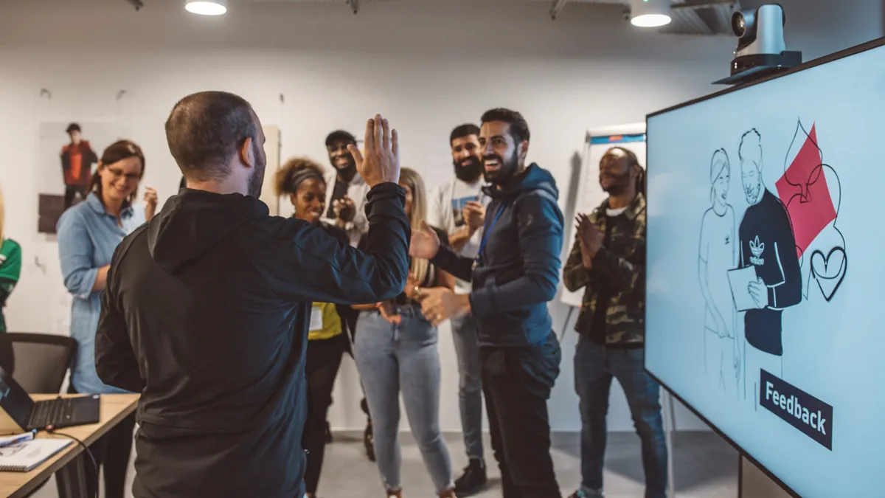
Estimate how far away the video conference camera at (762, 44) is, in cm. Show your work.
Opposite edges: (779, 4), (713, 84)
Actual size ≈ 24.0 cm
Apparent size = √((779 − 713)² + (84 − 4)²) = 104 px
Focal length ≈ 630 px
Distance from the camera = focal length × actual size ÷ apparent size = 630 × 24.0 ÷ 104 = 145.4 cm
